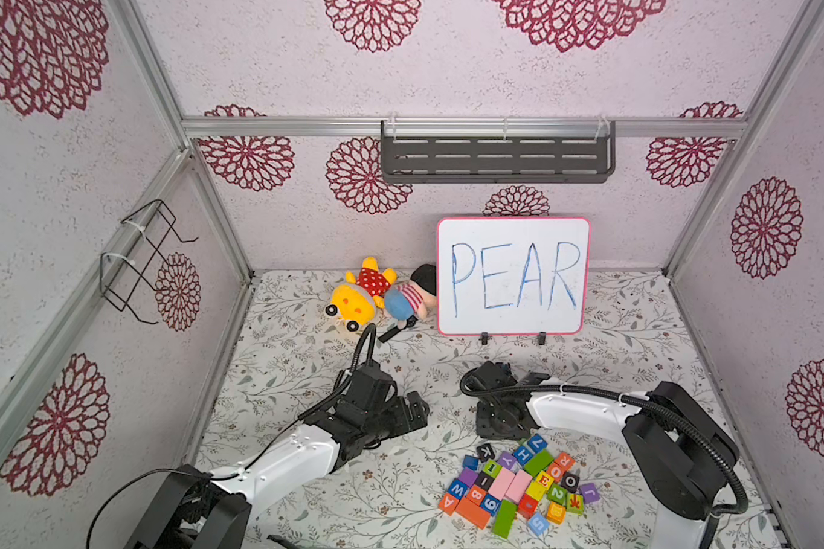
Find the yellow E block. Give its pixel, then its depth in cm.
(537, 488), 84.4 cm
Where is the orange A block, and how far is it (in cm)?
(447, 503), 83.6 cm
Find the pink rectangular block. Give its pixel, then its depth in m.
(509, 485), 0.858 m
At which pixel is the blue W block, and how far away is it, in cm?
(457, 488), 85.6 cm
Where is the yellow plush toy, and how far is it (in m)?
(354, 302), 1.076 m
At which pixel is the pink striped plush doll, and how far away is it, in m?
(416, 296), 1.088 m
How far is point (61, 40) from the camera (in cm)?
66.5
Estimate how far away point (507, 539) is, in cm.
81.3
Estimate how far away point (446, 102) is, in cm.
92.5
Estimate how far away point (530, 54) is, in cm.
85.5
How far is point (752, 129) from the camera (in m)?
0.938
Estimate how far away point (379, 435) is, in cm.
75.1
